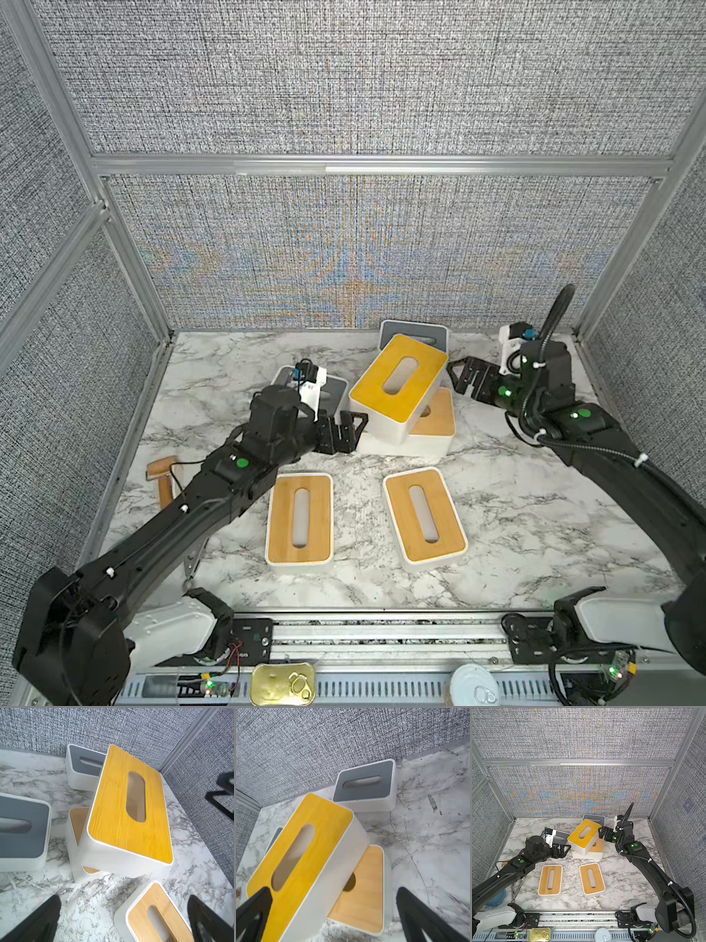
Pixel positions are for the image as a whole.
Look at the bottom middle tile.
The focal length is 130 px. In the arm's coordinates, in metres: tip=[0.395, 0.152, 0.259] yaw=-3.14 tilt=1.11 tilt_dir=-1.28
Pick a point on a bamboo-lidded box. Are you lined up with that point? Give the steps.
Bamboo-lidded box: at (364, 890)
Spot straight below the gripper: (382, 904)
Gap right in the image ~ -0.026 m
Gap up in the image ~ 0.019 m
Image right, in the arm's axes = (cos(yaw), sin(yaw)) = (cos(-3.14), sin(-3.14)) = (-1.000, -0.002)
Image up, in the arm's axes = (-sin(yaw), cos(yaw)) = (0.002, -1.000)
Move = gap right * image right + gap up * image up = -0.026 * (-1.000, -0.002) + 0.019 * (0.002, -1.000) = (0.026, -0.019) m
Goal = tip + move = (0.395, 0.152) + (0.026, -0.019) = (0.421, 0.133) m
Length of the move = sqrt(0.026**2 + (-0.019)**2) = 0.032 m
Lined up (within 0.02 m)? 0.032 >= 0.02, so no
